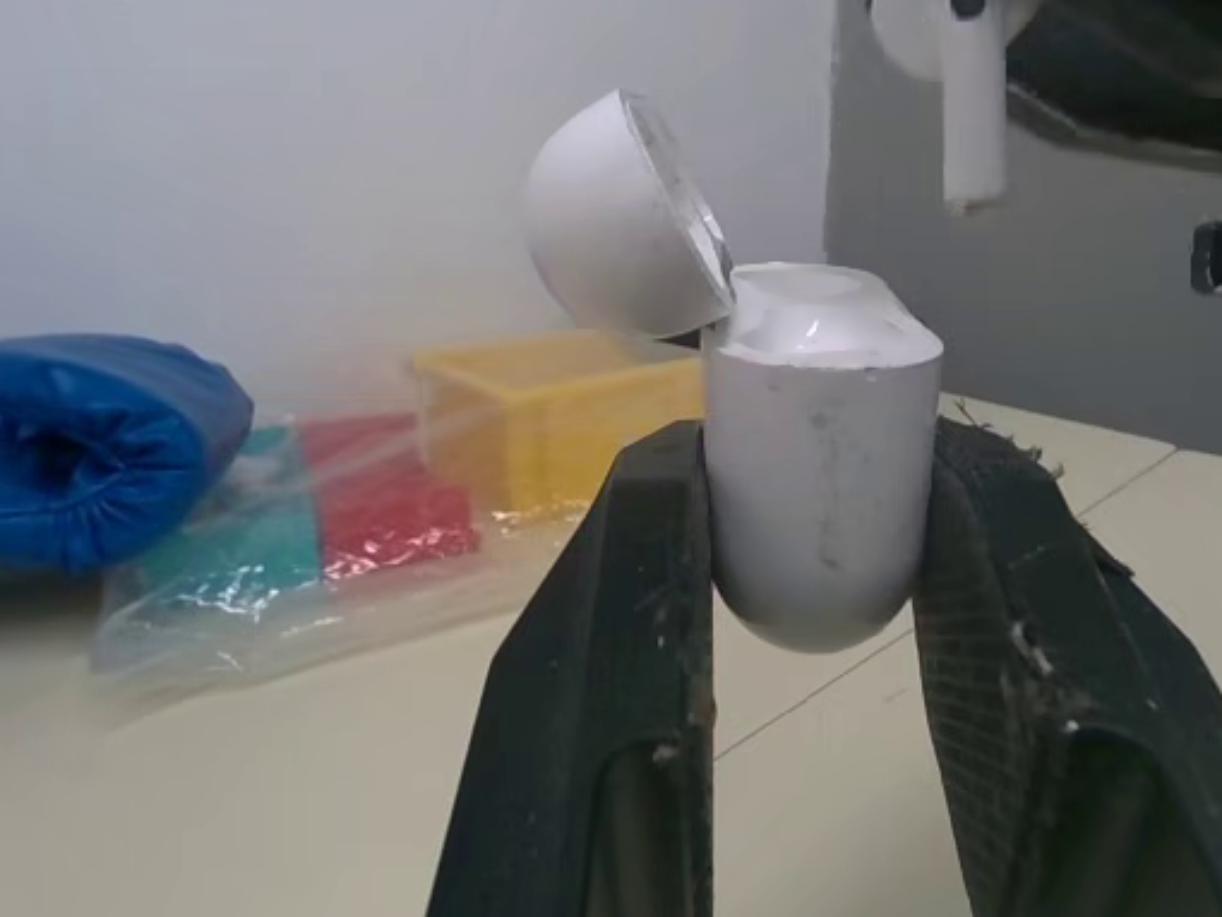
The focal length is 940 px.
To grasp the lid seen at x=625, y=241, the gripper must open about 1.5 cm.
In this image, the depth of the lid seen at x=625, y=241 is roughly 7.4 cm.
